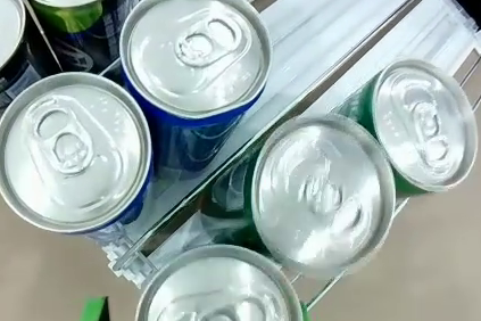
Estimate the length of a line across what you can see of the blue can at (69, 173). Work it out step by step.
Physical size ≈ 5.1 cm
Edges: (60, 231), (86, 72)
Size in the image = √((86 − 60)² + (231 − 72)²) = 161 px
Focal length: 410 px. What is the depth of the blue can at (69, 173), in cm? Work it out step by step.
Distance from the camera = focal length × physical size ÷ size in the image = 410 × 5.1 ÷ 161 = 13.0 cm
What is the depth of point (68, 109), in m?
0.125
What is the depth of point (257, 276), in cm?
12.4
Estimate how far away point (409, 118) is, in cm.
13.3
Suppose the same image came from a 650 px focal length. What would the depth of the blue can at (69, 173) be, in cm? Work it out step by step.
Distance from the camera = focal length × physical size ÷ size in the image = 650 × 5.1 ÷ 161 = 20.6 cm
